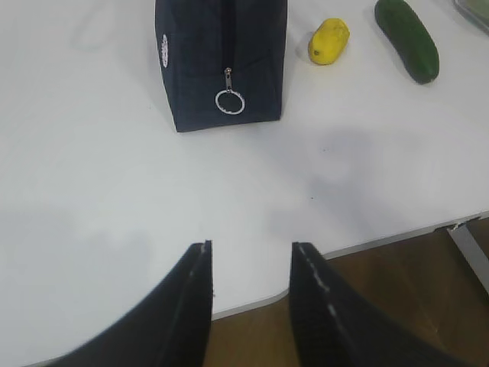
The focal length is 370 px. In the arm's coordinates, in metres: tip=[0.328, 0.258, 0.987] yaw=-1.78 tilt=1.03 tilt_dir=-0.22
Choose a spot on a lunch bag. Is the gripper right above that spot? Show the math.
Lunch bag: at (220, 53)
Spot straight below the gripper: below the picture
Gap right in the picture ≈ -0.024 m
Gap up in the picture ≈ 0.243 m
Picture right, in the arm's axes = (cos(yaw), sin(yaw)) = (cos(-1.78), sin(-1.78)) = (-0.208, -0.978)
Picture up, in the arm's axes = (-sin(yaw), cos(yaw)) = (0.978, -0.208)
Move = gap right * picture right + gap up * picture up = -0.024 * (-0.208, -0.978) + 0.243 * (0.978, -0.208) = (0.243, -0.027) m
New position = tip + move = (0.328, 0.258) + (0.243, -0.027) = (0.571, 0.231) m
Distance to move = sqrt(0.243^2 + (-0.027)^2) = 0.244 m
Lined up (within 0.02 m)? 0.244 >= 0.02, so no
